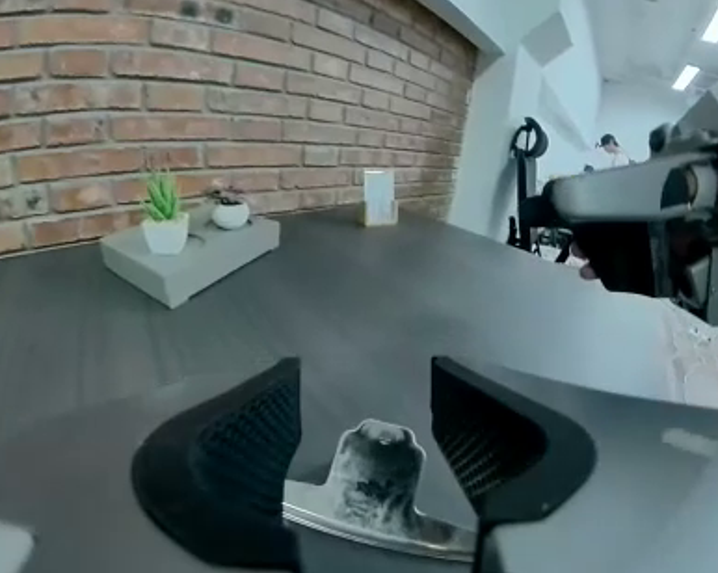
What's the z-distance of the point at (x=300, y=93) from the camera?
54.6 cm

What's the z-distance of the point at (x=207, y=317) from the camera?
31.6 cm

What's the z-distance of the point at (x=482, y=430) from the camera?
7.2 cm

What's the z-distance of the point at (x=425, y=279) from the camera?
46.0 cm

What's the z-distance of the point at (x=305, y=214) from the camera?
69.0 cm

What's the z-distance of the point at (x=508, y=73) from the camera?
84.4 cm

